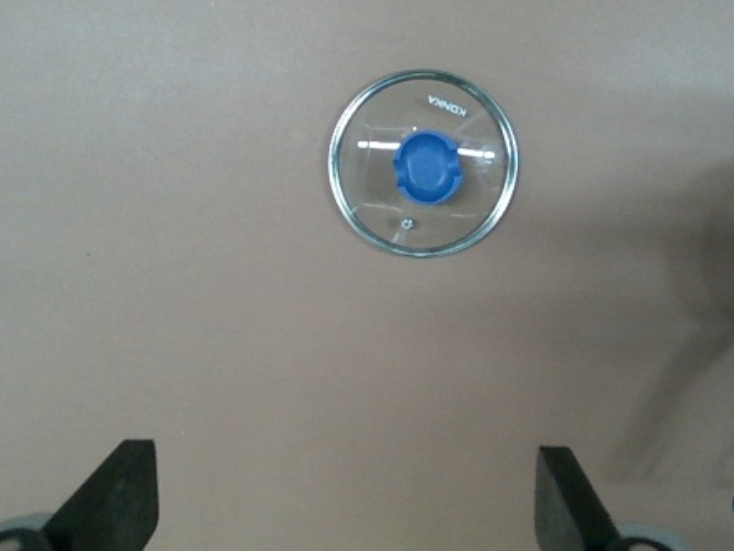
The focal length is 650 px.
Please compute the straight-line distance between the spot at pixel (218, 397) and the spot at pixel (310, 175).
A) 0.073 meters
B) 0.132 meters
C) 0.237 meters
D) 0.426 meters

C) 0.237 meters

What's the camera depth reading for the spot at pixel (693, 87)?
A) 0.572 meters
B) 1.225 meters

A) 0.572 meters

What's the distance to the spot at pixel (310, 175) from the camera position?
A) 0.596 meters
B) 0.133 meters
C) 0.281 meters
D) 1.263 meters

A) 0.596 meters

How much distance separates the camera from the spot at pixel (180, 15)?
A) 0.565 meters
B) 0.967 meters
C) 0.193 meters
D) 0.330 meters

A) 0.565 meters

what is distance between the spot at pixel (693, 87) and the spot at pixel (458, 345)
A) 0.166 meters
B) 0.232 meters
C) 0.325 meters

C) 0.325 meters

